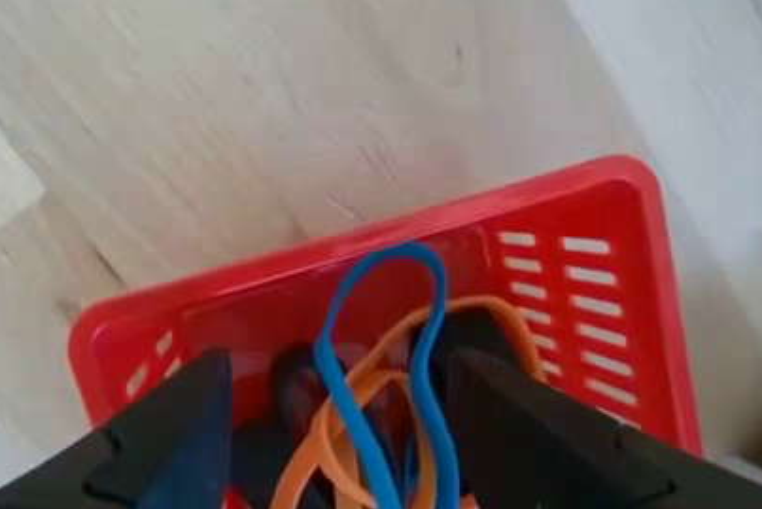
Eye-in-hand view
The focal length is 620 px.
[request] Work out how much the end effector should move sideways and vertically to point at the red basket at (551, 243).
[reply] 0.051 meters to the right, then 0.011 meters up.
[request] How far does the hand have to reach forward to get level with the red basket?
[reply] Approximately 0.042 meters.
